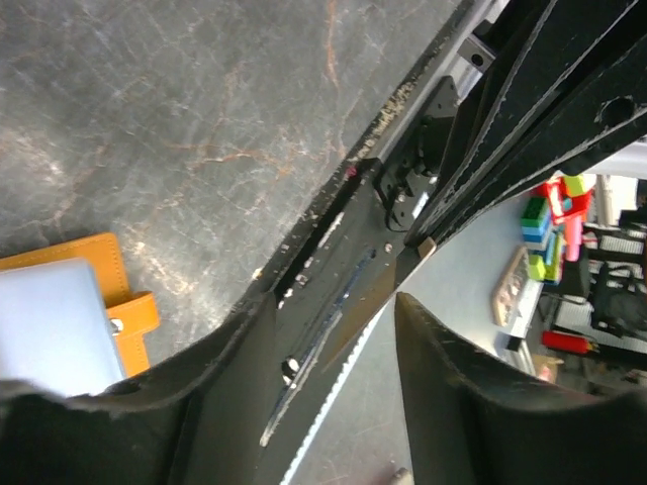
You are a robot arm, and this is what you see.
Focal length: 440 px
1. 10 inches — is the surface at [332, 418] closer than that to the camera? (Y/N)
N
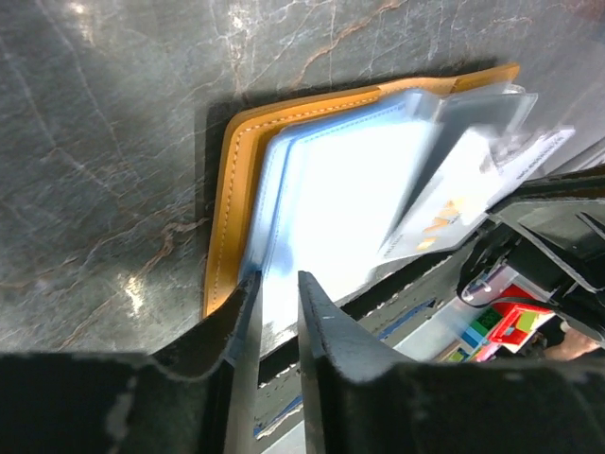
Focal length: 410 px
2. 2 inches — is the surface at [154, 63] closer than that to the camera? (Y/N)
N
